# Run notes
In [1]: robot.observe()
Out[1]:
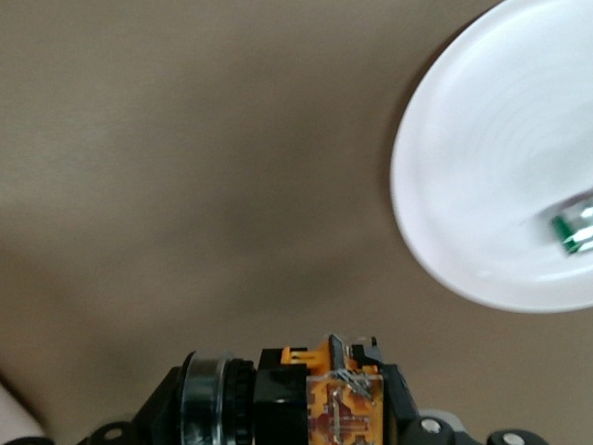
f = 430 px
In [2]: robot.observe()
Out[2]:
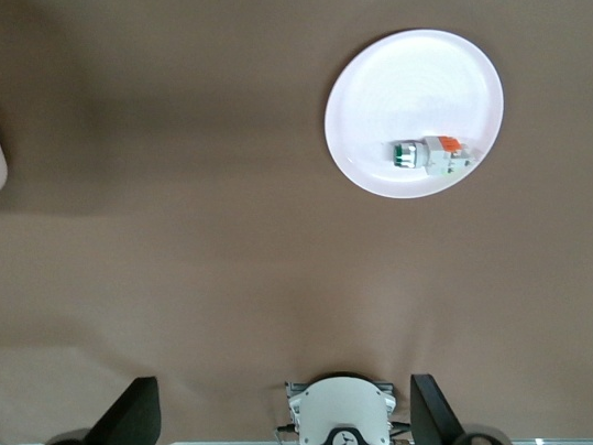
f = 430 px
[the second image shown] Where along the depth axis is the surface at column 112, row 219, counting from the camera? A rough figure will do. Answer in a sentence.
That's 55 cm.
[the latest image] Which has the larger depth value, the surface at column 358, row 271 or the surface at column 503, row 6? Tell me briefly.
Farther: the surface at column 358, row 271
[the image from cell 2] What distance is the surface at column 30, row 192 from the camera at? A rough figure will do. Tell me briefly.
54 cm from the camera.
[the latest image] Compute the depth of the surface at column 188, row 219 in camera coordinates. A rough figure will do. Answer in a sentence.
I'd estimate 55 cm.
